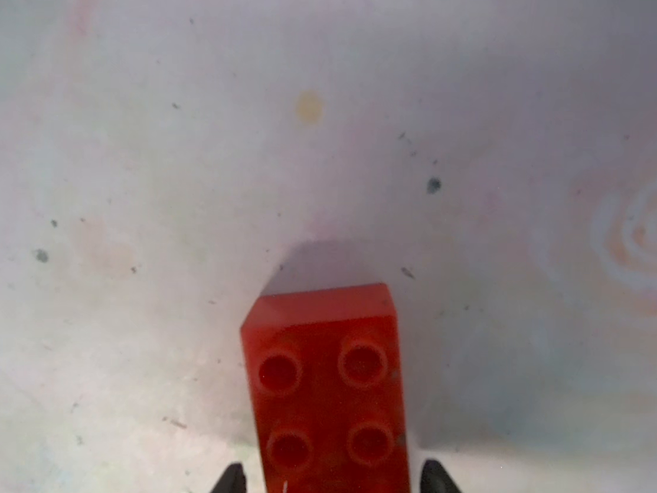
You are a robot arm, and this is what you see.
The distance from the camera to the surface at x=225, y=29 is 8.7 centimeters.
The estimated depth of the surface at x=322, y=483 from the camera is 8.4 centimeters.
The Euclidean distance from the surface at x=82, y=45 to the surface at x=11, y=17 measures 1.6 centimeters.
